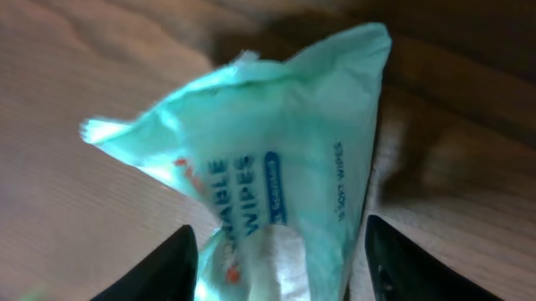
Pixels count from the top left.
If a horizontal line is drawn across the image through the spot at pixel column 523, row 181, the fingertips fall below it.
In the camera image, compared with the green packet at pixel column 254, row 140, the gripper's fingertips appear lower.
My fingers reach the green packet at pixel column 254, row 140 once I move 5 millimetres to the left, 36 millimetres up and 4 millimetres forward.
